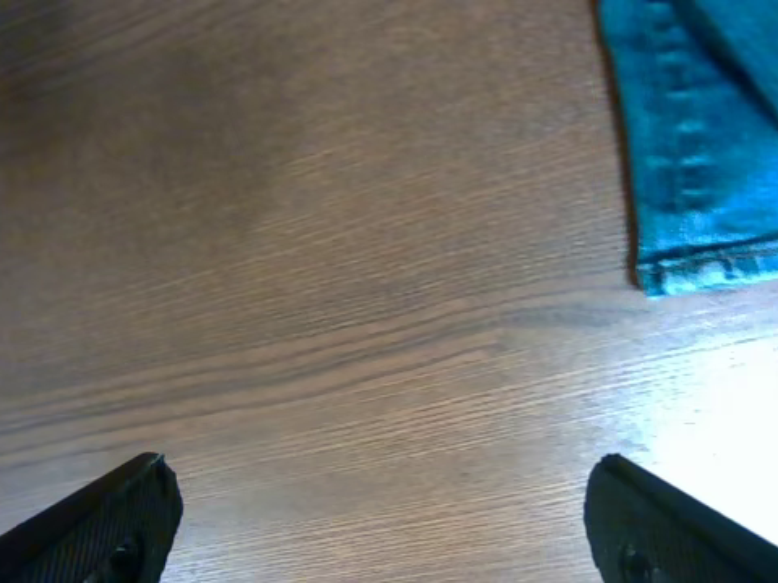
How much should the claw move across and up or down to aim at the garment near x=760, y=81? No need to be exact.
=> 5 inches right / 2 inches up
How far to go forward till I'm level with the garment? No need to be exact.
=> 5 inches
